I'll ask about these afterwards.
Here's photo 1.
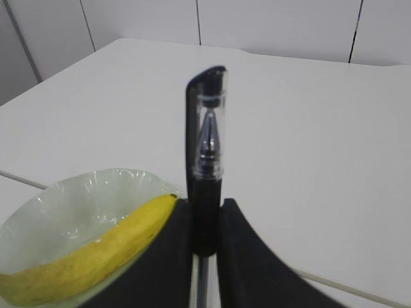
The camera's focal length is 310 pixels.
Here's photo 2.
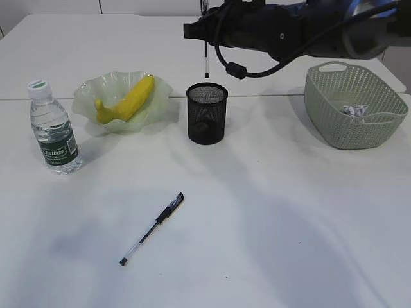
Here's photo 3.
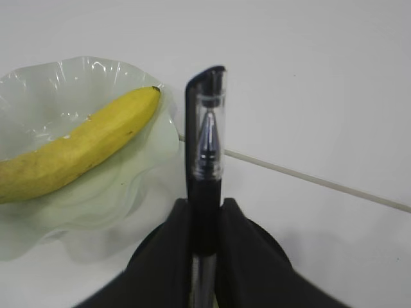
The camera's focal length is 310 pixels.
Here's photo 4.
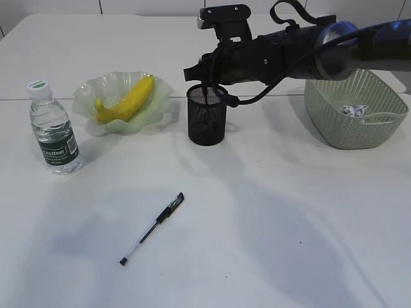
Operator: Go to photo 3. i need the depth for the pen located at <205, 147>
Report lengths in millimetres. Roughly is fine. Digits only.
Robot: 106
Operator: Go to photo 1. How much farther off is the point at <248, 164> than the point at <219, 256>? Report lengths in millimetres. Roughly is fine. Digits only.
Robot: 387
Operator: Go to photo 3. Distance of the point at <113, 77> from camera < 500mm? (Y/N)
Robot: Y
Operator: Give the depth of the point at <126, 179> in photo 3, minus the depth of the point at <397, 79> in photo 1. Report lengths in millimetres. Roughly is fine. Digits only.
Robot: -349
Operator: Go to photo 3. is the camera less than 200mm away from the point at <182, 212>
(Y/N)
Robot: Y
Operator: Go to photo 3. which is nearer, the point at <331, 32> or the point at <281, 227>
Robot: point at <281, 227>
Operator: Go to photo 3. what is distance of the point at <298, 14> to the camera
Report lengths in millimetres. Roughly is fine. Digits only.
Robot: 484
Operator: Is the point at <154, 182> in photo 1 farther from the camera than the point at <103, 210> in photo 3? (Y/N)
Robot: Y
